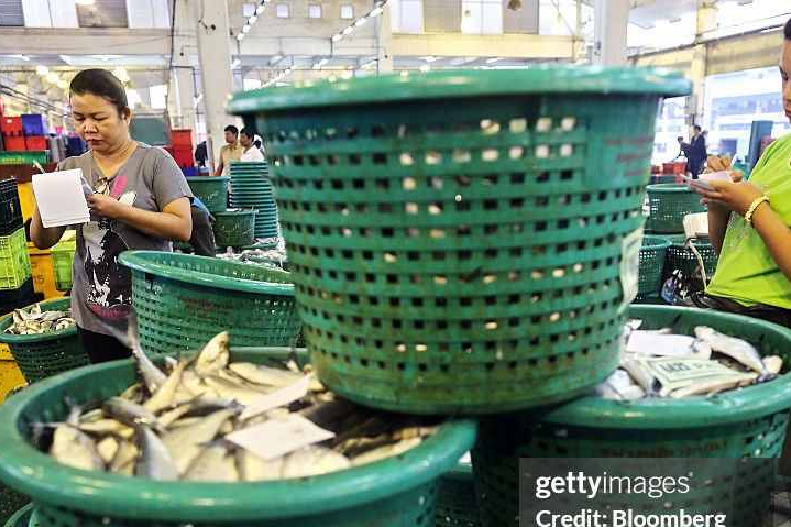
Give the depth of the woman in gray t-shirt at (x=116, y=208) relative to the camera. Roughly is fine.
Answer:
Around 243 cm.
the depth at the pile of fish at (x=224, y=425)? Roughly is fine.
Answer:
That's 131 cm.
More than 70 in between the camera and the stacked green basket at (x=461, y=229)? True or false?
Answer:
false
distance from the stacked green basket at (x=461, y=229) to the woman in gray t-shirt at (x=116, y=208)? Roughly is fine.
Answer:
Somewhere around 152 cm.
